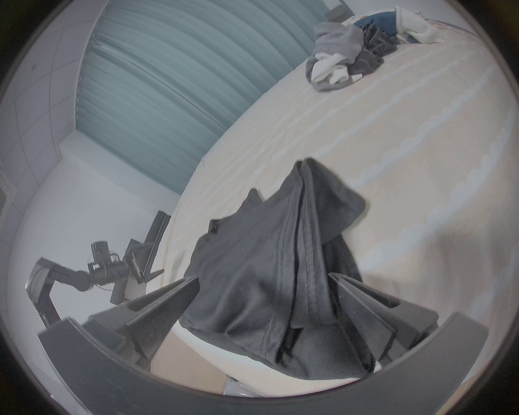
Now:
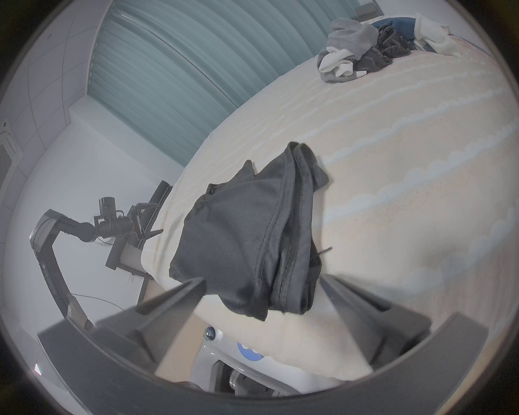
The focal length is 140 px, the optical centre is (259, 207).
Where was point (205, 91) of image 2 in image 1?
[192, 118]
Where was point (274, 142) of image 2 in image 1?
[280, 164]
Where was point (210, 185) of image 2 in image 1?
[212, 220]
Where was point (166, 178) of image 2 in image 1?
[163, 208]
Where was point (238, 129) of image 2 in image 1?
[231, 152]
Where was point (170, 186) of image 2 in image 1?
[168, 216]
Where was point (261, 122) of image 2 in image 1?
[257, 142]
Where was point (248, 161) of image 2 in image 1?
[253, 190]
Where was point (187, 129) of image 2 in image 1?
[178, 157]
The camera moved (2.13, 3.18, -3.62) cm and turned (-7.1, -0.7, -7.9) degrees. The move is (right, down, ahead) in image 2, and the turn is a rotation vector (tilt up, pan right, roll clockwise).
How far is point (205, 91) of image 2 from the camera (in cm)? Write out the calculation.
In image 1: (192, 118)
Lens distortion: too large to triangulate
Depth ≈ 126.7 cm
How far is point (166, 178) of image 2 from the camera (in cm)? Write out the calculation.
In image 1: (163, 208)
Lens distortion: too large to triangulate
Depth ≈ 214.1 cm
